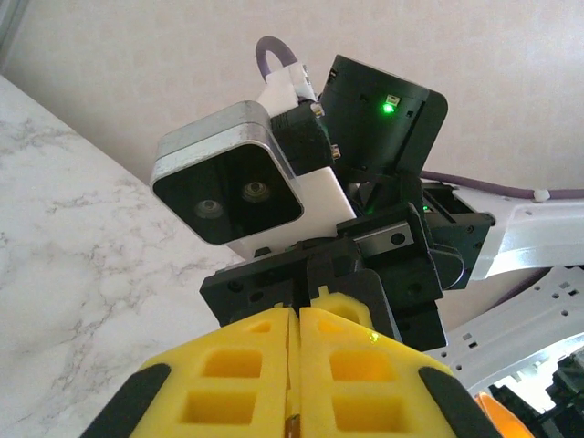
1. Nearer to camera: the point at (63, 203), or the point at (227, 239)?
the point at (227, 239)
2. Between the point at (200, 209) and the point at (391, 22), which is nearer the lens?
the point at (200, 209)
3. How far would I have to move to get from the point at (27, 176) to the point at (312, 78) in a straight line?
43.0 centimeters
